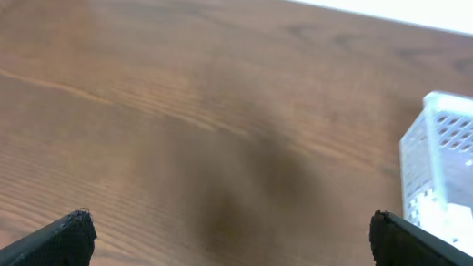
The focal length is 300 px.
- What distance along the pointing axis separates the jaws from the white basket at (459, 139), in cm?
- 25.9 centimetres
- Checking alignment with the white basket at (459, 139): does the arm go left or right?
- Right
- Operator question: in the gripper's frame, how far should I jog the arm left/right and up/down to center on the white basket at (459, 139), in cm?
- 29.7 centimetres to the right and 11.3 centimetres down
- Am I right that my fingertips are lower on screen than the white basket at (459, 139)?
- Yes
